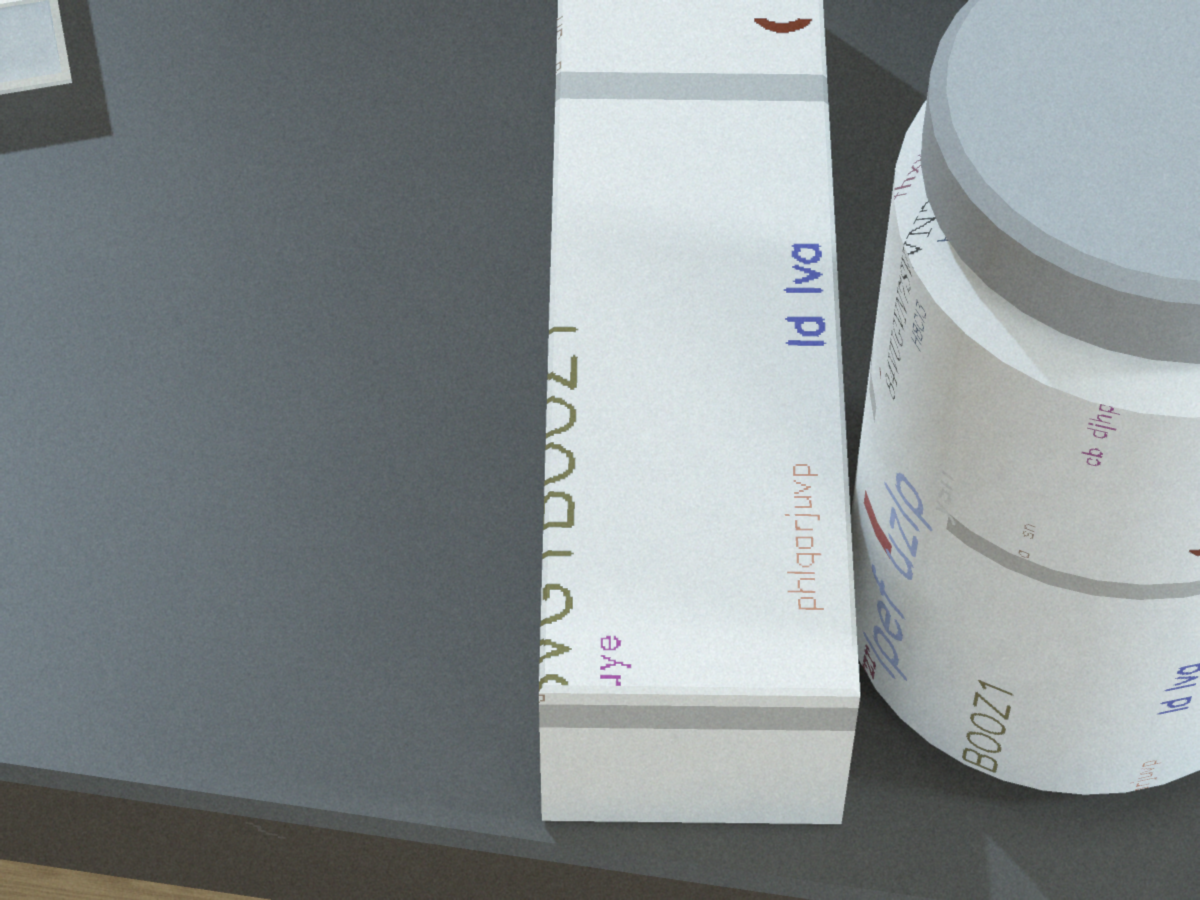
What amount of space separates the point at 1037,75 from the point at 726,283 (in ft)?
0.308

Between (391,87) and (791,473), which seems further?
(391,87)

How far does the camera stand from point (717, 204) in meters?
0.447

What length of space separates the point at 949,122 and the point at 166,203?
7.54 inches

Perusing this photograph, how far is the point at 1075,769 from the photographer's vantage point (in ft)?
1.353

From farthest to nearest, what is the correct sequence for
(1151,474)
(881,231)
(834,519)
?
(881,231) > (834,519) > (1151,474)

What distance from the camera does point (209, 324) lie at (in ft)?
1.574

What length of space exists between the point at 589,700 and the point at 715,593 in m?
0.024

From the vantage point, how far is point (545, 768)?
40.8 centimetres

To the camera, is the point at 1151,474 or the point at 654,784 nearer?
the point at 1151,474

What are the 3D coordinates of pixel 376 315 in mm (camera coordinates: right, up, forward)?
(-38, 23, 481)

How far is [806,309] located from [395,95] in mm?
114

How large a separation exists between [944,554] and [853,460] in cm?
7.6

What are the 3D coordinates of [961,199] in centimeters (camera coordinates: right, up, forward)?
(4.4, 3.1, 34.5)

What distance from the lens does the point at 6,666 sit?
438 millimetres

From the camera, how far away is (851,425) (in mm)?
467

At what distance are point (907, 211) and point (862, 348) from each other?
0.376 ft

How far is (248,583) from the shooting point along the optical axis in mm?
447

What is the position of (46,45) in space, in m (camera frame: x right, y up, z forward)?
(-0.100, 0.073, 0.509)

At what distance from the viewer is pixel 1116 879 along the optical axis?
416 mm

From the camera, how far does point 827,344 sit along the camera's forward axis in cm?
42.9

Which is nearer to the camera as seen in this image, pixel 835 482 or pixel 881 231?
pixel 835 482

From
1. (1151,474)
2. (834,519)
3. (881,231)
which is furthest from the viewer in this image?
(881,231)
